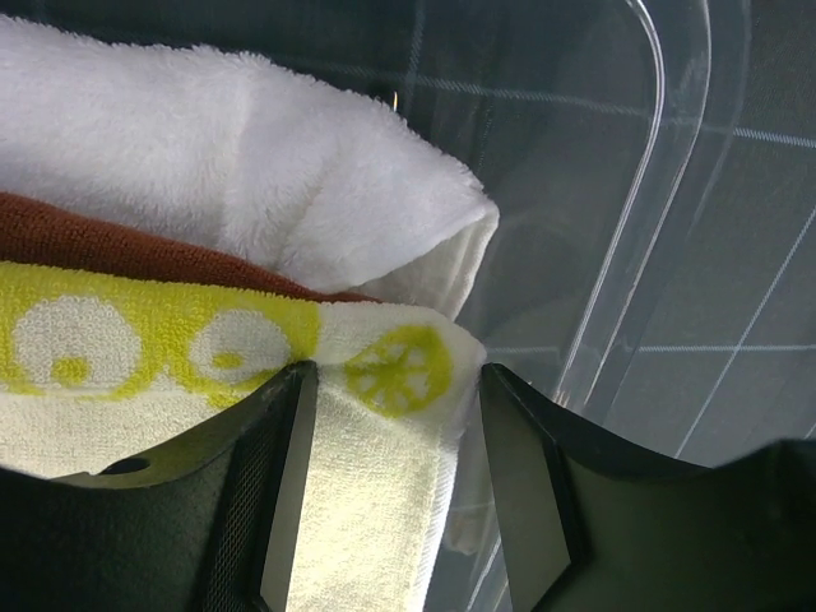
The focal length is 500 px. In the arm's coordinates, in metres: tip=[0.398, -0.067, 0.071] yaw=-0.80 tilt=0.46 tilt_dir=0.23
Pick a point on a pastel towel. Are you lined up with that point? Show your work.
Pastel towel: at (231, 153)
Spot straight below the gripper: (397, 370)
Error right in the picture ≈ -0.040 m
Error up in the picture ≈ 0.060 m
Picture right, in the arm's axes = (cos(yaw), sin(yaw)) = (cos(-0.80), sin(-0.80)) = (0.697, -0.717)
Picture up, in the arm's axes = (-sin(yaw), cos(yaw)) = (0.717, 0.697)
Move = error right · picture right + error up · picture up = -0.040 · (0.697, -0.717) + 0.060 · (0.717, 0.697) = (0.015, 0.070) m
New position = tip + move = (0.398, -0.067) + (0.015, 0.070) = (0.413, 0.003) m
Length of the move = √(0.015² + 0.070²) = 0.072 m
Lined up (within 0.02 m)? 0.072 ≥ 0.02, so no
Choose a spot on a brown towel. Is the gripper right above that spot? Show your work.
Brown towel: at (43, 235)
Spot straight below the gripper: (397, 370)
Error right in the picture ≈ -0.087 m
Error up in the picture ≈ 0.043 m
Picture right, in the arm's axes = (cos(yaw), sin(yaw)) = (cos(-0.80), sin(-0.80)) = (0.697, -0.717)
Picture up, in the arm's axes = (-sin(yaw), cos(yaw)) = (0.717, 0.697)
Move = error right · picture right + error up · picture up = -0.087 · (0.697, -0.717) + 0.043 · (0.717, 0.697) = (-0.030, 0.092) m
New position = tip + move = (0.398, -0.067) + (-0.030, 0.092) = (0.368, 0.025) m
Length of the move = √((-0.030)² + 0.092²) = 0.097 m
Lined up (within 0.02 m)? 0.097 ≥ 0.02, so no
